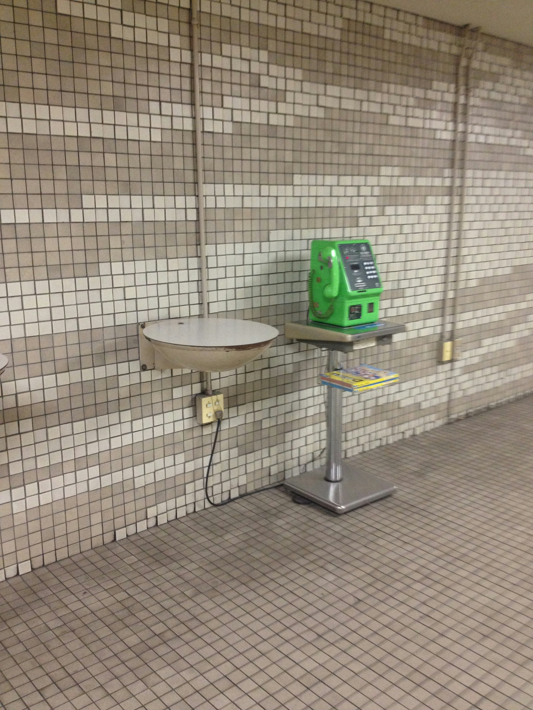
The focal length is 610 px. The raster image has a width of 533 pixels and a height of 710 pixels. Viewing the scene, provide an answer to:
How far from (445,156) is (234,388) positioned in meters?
2.09

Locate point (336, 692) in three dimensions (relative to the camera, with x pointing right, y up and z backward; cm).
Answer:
(22, -104, -188)

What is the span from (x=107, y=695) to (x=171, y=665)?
0.22 metres

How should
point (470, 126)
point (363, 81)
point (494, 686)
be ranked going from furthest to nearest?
point (470, 126), point (363, 81), point (494, 686)

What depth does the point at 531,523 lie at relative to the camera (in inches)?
115

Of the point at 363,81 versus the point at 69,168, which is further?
the point at 363,81

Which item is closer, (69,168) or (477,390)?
(69,168)

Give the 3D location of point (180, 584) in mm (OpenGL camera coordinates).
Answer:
(-343, -916, -2435)

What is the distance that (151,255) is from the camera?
266cm

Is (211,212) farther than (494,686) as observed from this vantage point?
Yes

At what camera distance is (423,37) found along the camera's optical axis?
3.57 m

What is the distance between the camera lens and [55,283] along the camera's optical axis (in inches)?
95.0

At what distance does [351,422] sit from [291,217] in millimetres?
1278

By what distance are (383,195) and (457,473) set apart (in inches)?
64.9

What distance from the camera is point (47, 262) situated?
93.7 inches

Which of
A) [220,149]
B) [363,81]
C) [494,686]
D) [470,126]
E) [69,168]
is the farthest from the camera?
[470,126]

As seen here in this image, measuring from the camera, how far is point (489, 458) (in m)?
3.66

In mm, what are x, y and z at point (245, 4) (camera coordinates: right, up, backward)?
(-95, 1581, -2753)

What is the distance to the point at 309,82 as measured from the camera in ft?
10.1

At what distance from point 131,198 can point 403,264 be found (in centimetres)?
185

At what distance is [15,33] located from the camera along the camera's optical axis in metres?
2.18

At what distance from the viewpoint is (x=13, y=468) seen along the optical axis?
7.89ft

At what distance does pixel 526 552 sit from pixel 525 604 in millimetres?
396
